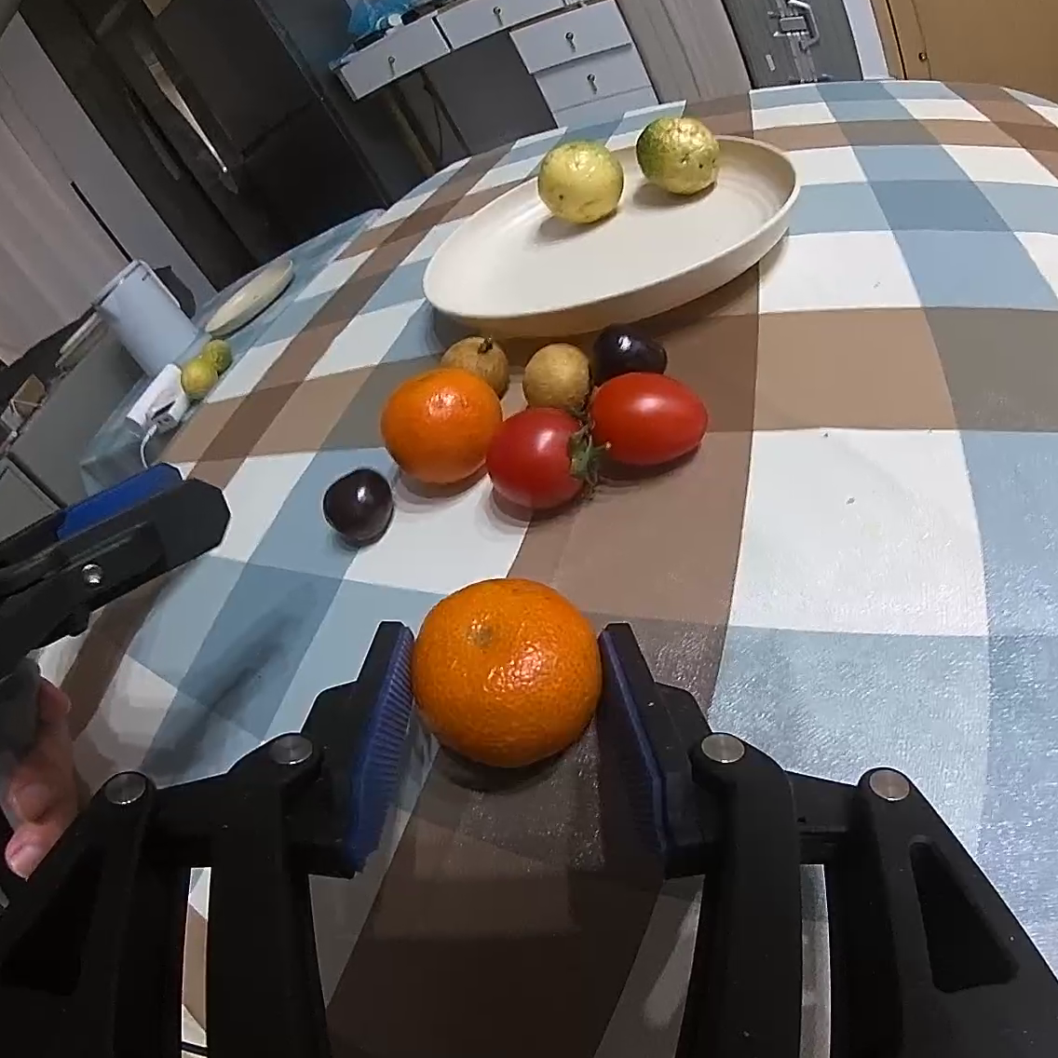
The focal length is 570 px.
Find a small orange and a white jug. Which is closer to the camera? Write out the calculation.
Small orange: at (508, 672), depth ~ 10.9 cm
White jug: at (145, 315), depth ~ 98.7 cm
Comparison: 10.9 < 98.7
Closer to the camera: small orange
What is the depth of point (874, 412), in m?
0.149
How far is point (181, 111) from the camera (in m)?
2.044
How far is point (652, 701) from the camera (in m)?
0.092
